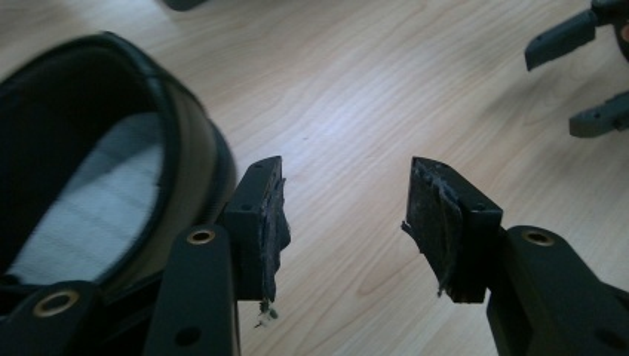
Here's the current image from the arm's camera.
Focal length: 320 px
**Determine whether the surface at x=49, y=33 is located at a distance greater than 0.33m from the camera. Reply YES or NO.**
NO

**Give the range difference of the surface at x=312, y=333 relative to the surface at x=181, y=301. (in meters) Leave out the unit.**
0.123

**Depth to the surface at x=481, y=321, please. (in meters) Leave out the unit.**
0.195

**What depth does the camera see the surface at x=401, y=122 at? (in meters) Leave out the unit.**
0.233

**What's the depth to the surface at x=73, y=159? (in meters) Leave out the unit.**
0.178

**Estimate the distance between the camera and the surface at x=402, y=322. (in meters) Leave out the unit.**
0.187

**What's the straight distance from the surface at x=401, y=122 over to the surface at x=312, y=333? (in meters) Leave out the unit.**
0.152

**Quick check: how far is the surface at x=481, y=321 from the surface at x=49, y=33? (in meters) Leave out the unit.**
0.332

